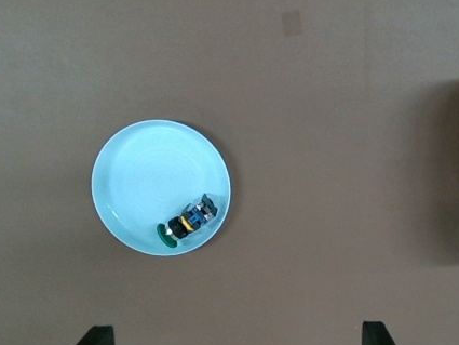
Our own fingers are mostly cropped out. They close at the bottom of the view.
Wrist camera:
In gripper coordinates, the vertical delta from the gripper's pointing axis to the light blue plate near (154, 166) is 3.7 cm up.
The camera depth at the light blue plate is 56.4 cm.
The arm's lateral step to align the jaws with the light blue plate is 14.3 cm left.
